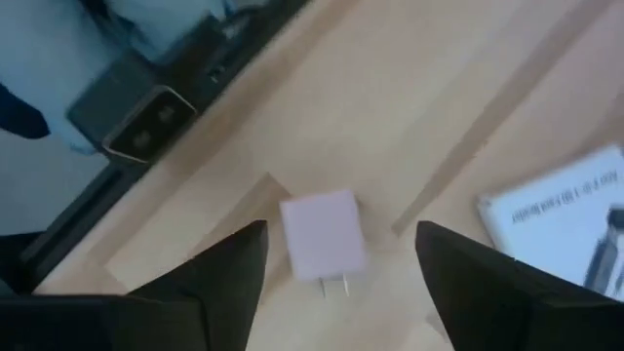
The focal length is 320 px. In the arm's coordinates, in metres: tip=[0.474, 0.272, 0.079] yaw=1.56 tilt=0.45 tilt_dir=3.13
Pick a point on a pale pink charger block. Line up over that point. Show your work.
Pale pink charger block: at (322, 217)
Going straight down, the gripper lands at: (332, 222)
Gap right in the image ~ -0.006 m
Gap up in the image ~ 0.003 m
Image right, in the arm's axes = (cos(yaw), sin(yaw)) = (cos(1.56), sin(1.56)) = (0.011, 1.000)
Image up, in the arm's axes = (-sin(yaw), cos(yaw)) = (-1.000, 0.011)
Move = gap right * image right + gap up * image up = -0.006 * (0.011, 1.000) + 0.003 * (-1.000, 0.011) = (-0.003, -0.006) m
New position = tip + move = (0.474, 0.272) + (-0.003, -0.006) = (0.471, 0.266) m
Distance to move = sqrt((-0.003)**2 + (-0.006)**2) = 0.007 m
Lined up to begin with (within 0.02 m)? 0.007 < 0.02, so yes
